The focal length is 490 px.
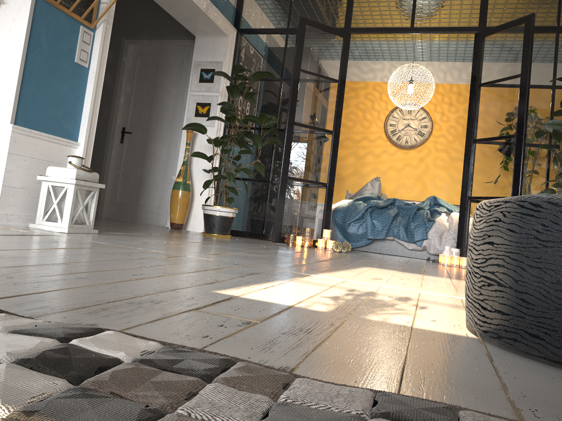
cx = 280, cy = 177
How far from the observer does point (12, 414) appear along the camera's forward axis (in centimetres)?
44

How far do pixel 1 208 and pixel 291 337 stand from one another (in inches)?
99.4

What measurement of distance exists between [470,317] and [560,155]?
127 inches

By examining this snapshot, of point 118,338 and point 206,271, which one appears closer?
point 118,338

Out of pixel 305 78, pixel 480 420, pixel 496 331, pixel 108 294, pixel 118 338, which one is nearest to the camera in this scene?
pixel 480 420

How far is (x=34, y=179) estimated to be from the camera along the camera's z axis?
3.05 meters

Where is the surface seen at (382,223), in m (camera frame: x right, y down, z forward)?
(1.10, 0.51, 5.28)

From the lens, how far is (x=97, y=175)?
315 centimetres

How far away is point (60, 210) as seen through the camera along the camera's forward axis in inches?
117

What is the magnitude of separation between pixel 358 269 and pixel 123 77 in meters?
4.57

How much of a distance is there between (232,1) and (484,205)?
4.99 meters

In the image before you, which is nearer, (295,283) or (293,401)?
(293,401)

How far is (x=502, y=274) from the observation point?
1.05 m

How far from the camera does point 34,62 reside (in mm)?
2977

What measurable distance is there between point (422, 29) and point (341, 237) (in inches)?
93.4

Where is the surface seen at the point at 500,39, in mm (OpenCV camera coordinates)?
(2077, -1307, 4588)

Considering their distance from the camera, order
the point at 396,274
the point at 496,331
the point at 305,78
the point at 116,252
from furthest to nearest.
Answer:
the point at 305,78 > the point at 396,274 > the point at 116,252 > the point at 496,331

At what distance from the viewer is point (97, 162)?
611 centimetres

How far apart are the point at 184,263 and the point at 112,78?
484 cm

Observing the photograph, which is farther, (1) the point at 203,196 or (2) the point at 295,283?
(1) the point at 203,196

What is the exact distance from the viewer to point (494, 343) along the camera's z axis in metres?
1.12

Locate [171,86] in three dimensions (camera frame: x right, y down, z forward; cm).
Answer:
(-137, -113, 608)

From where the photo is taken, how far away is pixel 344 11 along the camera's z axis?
5294mm
